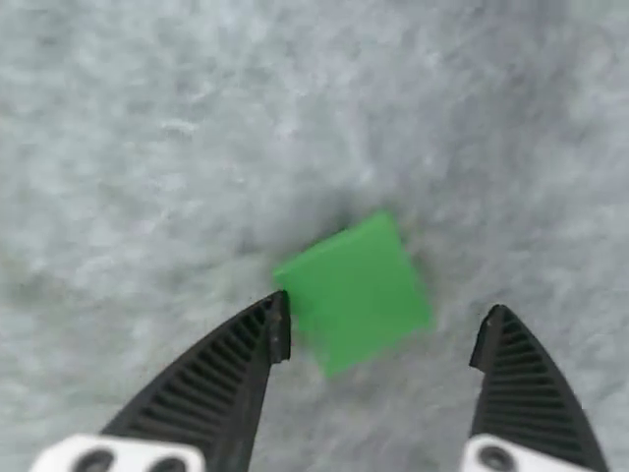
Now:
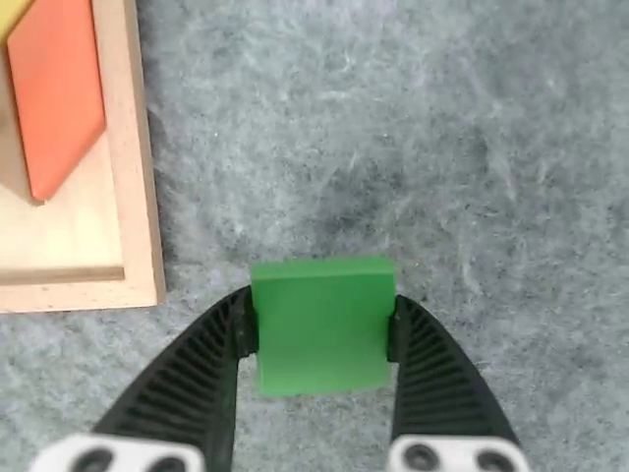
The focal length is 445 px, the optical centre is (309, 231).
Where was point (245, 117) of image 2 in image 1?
[70, 129]
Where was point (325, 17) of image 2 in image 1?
[186, 26]
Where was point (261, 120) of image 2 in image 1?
[91, 133]
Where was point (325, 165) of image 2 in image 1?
[166, 200]
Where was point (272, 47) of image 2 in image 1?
[114, 49]
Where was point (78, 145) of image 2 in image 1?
out of view
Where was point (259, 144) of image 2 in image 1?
[85, 161]
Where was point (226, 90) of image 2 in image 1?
[51, 90]
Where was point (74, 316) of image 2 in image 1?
out of view
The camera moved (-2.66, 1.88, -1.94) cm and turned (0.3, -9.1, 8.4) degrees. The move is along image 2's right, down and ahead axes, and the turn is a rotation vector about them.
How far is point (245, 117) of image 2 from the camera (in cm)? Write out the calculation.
In image 1: (70, 129)
Lens distortion: small
With the camera's turn undone = (70, 129) rotated by (-0.3, 9.1, -8.4) degrees = (144, 167)
Shift in x = 144 - 245 = -101 px
Pixels from centre = 144 - 309 = -165 px
Depth = (focal length * move right - pixels from centre * move ahead) / shift = (445 * (-2.66) - (-165) * (-1.94)) / (-101) = (-1183.7 - 320.1) / (-101) = -1503.8 / (-101) = 14.9 cm
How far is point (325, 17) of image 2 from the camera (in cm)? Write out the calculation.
In image 1: (186, 26)
Lens distortion: small
With the camera's turn undone = (186, 26) rotated by (-0.3, 9.1, -8.4) degrees = (232, 50)
Shift in x = 232 - 325 = -93 px
Pixels from centre = 232 - 309 = -77 px
Depth = (focal length * move right - pixels from centre * move ahead) / shift = (445 * (-2.66) - (-77) * (-1.94)) / (-93) = (-1183.7 - 149.38) / (-93) = -1333.08 / (-93) = 14.3 cm
